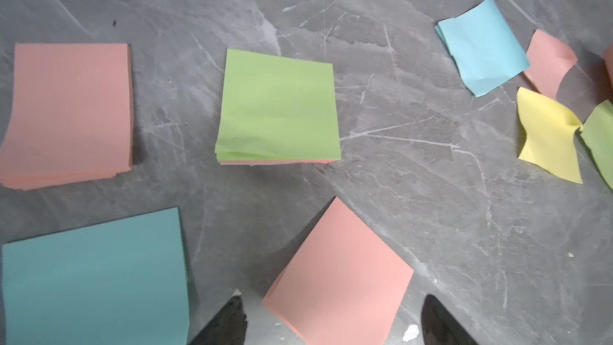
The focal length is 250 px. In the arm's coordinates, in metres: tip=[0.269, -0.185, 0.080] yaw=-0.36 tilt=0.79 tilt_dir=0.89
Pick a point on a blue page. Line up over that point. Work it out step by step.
Blue page: at (477, 36)
Going straight down, the gripper lands at: (306, 281)
Gap right in the picture ≈ 0.163 m
Gap up in the picture ≈ 0.205 m
Picture right, in the arm's axes = (cos(yaw), sin(yaw)) = (cos(-0.36), sin(-0.36)) = (0.936, -0.352)
Picture up, in the arm's axes = (-sin(yaw), cos(yaw)) = (0.352, 0.936)
Move = gap right · picture right + gap up · picture up = 0.163 · (0.936, -0.352) + 0.205 · (0.352, 0.936) = (0.225, 0.135) m
Target = tip + move = (0.269, -0.185) + (0.225, 0.135) = (0.494, -0.050) m
Length of the move = √(0.225² + 0.135²) = 0.262 m
Lined up before the move (within 0.02 m)? 0.262 ≥ 0.02, so no
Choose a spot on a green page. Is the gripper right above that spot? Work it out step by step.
Green page: at (279, 113)
Going straight down, the gripper lands at: (306, 281)
Gap right in the picture ≈ -0.023 m
Gap up in the picture ≈ 0.099 m
Picture right, in the arm's axes = (cos(yaw), sin(yaw)) = (cos(-0.36), sin(-0.36)) = (0.936, -0.352)
Picture up, in the arm's axes = (-sin(yaw), cos(yaw)) = (0.352, 0.936)
Move = gap right · picture right + gap up · picture up = -0.023 · (0.936, -0.352) + 0.099 · (0.352, 0.936) = (0.013, 0.101) m
Target = tip + move = (0.269, -0.185) + (0.013, 0.101) = (0.282, -0.084) m
Length of the move = √(0.013² + 0.101²) = 0.102 m
Lined up (within 0.02 m)? 0.102 ≥ 0.02, so no
